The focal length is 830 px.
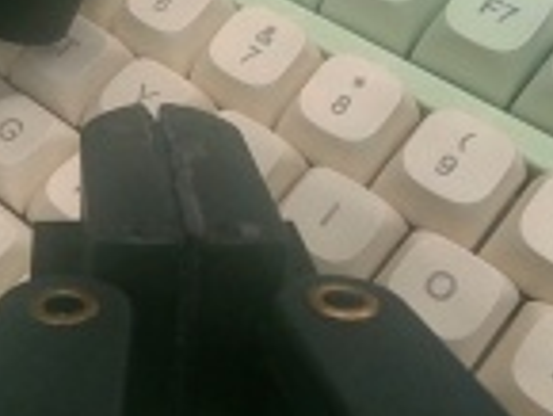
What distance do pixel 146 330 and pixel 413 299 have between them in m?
0.057

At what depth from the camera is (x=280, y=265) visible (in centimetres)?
7.8

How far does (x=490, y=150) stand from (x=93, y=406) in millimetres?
91

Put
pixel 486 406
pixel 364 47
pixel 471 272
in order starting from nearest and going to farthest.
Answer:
pixel 486 406 < pixel 471 272 < pixel 364 47

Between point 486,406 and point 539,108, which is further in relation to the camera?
point 539,108

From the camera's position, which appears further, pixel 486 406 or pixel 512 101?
pixel 512 101

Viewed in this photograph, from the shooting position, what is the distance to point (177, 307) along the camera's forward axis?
0.078m

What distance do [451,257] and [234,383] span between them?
0.058 meters

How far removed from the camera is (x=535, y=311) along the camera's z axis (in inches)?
5.01

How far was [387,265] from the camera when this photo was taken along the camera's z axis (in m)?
0.130

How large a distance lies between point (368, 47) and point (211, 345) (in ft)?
0.287

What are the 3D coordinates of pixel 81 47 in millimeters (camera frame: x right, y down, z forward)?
(-35, -29, 147)

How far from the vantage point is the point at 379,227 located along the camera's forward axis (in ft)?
0.430

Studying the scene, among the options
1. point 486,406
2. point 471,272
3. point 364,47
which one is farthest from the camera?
point 364,47

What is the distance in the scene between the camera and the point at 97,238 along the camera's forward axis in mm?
76

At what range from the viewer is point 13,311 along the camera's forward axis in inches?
2.69

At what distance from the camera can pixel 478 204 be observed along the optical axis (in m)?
0.132

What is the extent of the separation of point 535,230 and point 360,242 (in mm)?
24

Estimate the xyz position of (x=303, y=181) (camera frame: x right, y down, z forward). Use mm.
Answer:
(4, -4, 135)

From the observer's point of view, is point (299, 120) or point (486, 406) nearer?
point (486, 406)

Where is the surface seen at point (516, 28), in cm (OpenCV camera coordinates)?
(3.8, -2.9, 14.5)

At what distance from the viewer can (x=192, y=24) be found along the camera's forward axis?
14.7 centimetres
